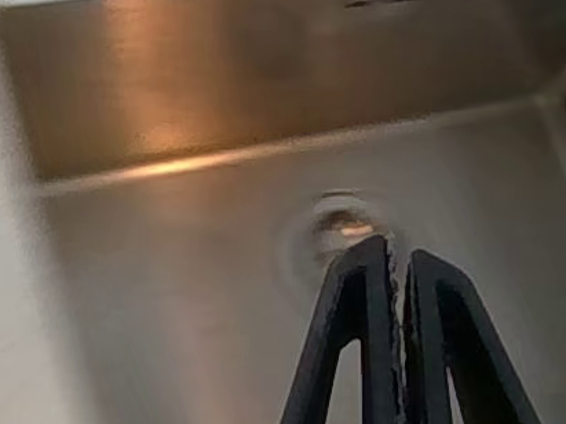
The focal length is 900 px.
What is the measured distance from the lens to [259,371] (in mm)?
654

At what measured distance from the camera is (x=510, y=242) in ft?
2.50

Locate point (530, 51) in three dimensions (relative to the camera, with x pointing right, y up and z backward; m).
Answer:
(0.202, 0.128, -0.740)

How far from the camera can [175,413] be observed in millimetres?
624

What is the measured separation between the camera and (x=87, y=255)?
658 mm

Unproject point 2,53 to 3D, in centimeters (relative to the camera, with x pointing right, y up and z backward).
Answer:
(-15.3, 8.6, -50.9)

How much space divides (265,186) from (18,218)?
0.32 meters

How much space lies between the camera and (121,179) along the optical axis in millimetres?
689

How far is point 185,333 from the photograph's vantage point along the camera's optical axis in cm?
65.1

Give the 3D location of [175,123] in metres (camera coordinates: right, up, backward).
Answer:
(-0.075, 0.061, -0.650)

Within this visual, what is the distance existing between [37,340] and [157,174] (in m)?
0.32

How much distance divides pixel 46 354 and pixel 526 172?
52.5 centimetres

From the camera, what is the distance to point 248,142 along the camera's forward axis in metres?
0.71

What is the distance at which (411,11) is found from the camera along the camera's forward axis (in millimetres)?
626

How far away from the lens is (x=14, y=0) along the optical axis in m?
0.48
